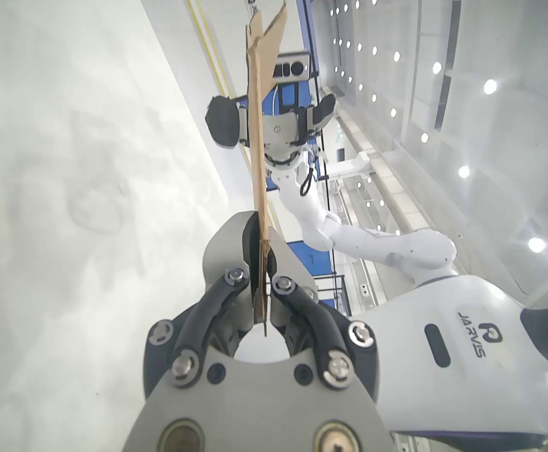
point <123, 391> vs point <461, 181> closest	Point <123, 391>
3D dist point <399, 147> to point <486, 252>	3.1 metres
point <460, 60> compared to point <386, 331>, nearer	Point <386, 331>
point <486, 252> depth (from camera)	3.6 metres
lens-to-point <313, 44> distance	2.2 metres
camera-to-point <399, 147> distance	5.1 metres
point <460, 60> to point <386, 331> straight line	5.3 metres
